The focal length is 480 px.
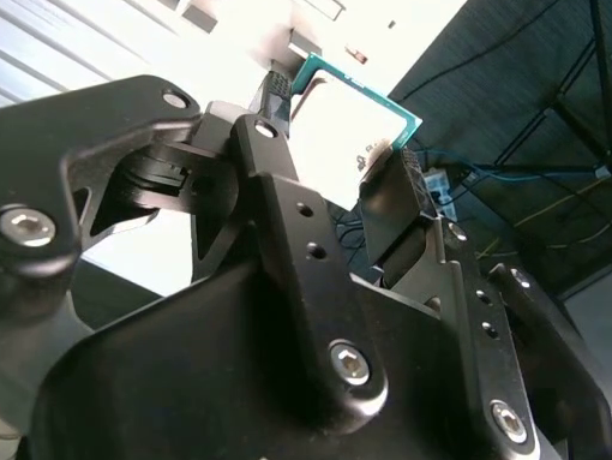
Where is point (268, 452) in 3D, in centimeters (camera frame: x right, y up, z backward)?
(-0.5, -2.9, -6.1)

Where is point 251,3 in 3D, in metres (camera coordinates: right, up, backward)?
(-0.048, 0.200, -0.427)

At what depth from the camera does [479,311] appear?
0.10 m

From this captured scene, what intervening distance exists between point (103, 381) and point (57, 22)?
19.38 inches

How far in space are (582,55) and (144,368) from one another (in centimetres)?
147.4

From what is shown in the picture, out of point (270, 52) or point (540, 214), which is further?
point (540, 214)

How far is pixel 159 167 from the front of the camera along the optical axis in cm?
10.7

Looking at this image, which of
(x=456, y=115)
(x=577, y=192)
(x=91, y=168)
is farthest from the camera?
(x=577, y=192)

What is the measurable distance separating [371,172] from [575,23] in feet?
4.36

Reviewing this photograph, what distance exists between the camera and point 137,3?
0.44 metres

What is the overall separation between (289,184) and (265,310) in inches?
1.16

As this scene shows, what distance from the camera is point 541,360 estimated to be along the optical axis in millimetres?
118

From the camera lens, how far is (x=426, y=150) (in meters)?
1.44

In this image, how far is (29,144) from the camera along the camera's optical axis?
0.254 ft

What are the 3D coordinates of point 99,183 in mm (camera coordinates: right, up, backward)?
(-40, 9, -92)

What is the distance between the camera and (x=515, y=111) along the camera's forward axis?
1350 mm

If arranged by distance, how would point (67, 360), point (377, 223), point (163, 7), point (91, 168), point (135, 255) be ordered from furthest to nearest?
point (135, 255) → point (163, 7) → point (377, 223) → point (91, 168) → point (67, 360)

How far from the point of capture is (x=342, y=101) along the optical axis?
5.76 inches

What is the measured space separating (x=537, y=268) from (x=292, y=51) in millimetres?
1400

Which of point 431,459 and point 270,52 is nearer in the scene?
point 431,459

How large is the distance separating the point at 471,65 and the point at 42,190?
1.37 m

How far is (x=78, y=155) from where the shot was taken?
0.08 meters

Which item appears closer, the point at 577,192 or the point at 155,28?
the point at 155,28
